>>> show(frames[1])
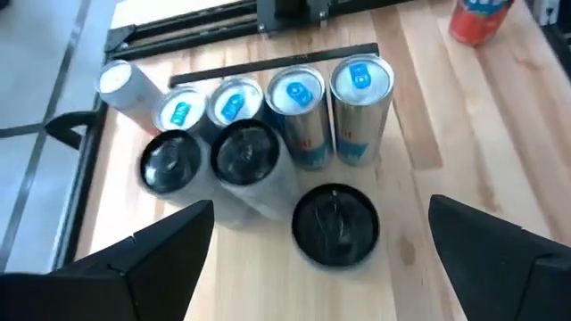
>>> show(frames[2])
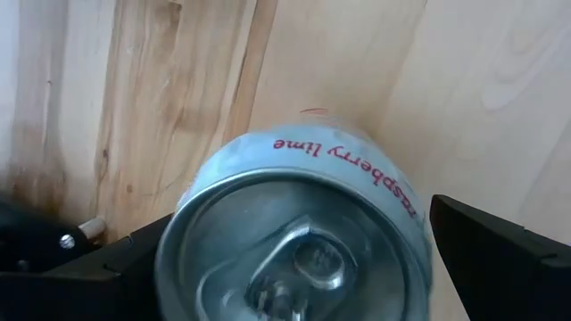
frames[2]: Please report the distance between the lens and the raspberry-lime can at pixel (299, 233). The raspberry-lime can at pixel (299, 233) appears at a camera distance of 68 mm.
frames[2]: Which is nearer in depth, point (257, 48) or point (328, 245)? Weighing point (257, 48) against point (328, 245) for camera distance, the nearer is point (328, 245).
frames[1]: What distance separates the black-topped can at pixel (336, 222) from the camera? The distance from the camera to the black-topped can at pixel (336, 222) is 178 mm.
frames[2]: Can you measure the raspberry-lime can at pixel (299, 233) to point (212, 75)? The real-world distance between the raspberry-lime can at pixel (299, 233) and point (212, 75) is approximately 138 mm.
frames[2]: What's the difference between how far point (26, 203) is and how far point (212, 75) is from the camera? Point (26, 203) is more remote from the camera than point (212, 75) by 47 mm.
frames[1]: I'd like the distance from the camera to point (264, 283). Along the camera's viewing axis, point (264, 283) is 321 mm out.
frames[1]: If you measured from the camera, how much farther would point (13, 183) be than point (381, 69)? The difference in camera distance, point (13, 183) minus point (381, 69), is 1437 mm.
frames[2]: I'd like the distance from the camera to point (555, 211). From the lens, point (555, 211) is about 161 mm away.
